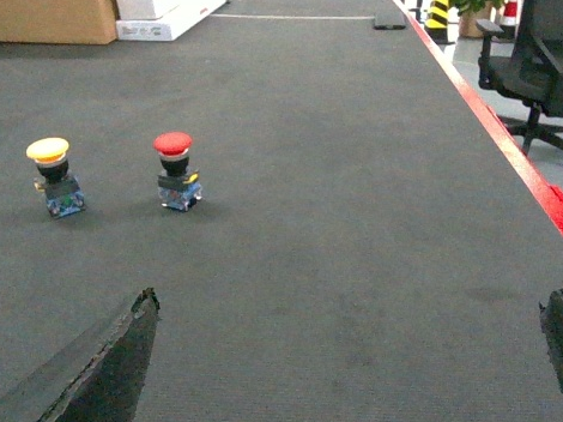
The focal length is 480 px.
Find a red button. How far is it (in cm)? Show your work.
Position in the image: (171, 143)
Opposite edges: (153, 143), (191, 143)
Size in pixels = 191 − 153 = 38 px
Physical size ≈ 3.8 cm
Distance from the camera = focal length × physical size ÷ size in pixels = 480 × 3.8 ÷ 38 = 48.0 cm
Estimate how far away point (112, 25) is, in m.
1.140
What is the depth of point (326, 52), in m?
1.091
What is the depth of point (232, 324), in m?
0.384
